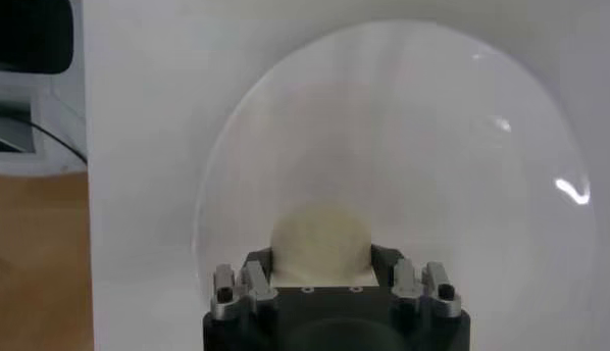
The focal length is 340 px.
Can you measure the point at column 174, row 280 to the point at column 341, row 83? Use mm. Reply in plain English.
The actual distance between the point at column 174, row 280 and the point at column 341, row 83 is close to 195 mm.
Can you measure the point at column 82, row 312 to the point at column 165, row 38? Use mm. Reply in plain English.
The actual distance between the point at column 82, row 312 and the point at column 165, row 38 is close to 1064 mm.
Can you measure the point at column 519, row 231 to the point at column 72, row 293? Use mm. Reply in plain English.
The actual distance between the point at column 519, row 231 and the point at column 72, row 293 is close to 1166 mm.
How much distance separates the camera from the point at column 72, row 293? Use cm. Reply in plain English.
In this image, the depth of the point at column 72, row 293 is roughly 99.2 cm.
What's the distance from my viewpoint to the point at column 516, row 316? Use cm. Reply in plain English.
The point at column 516, row 316 lies at roughly 27.4 cm from the camera.
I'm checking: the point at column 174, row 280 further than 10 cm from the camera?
Yes
